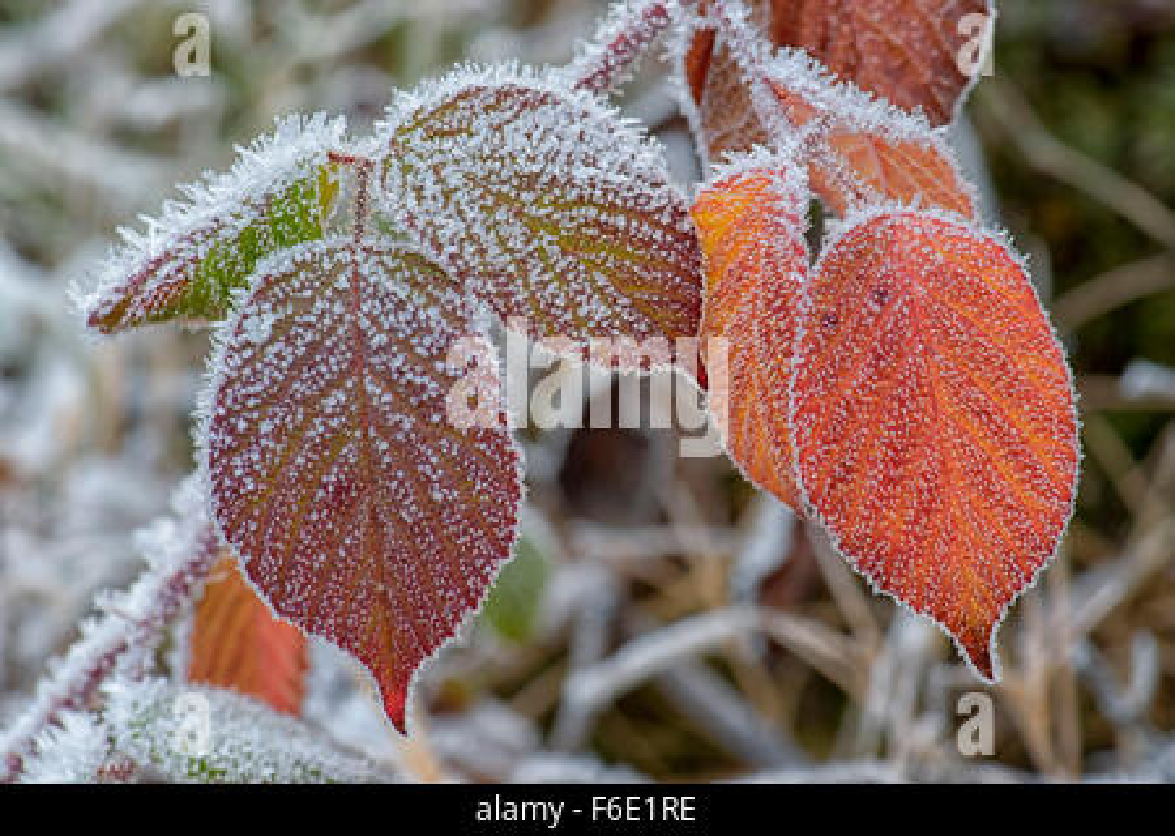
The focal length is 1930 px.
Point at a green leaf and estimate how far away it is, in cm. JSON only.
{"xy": [220, 233], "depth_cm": 24.8}
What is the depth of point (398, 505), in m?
0.241
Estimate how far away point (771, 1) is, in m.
0.301
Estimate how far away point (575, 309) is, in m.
0.239
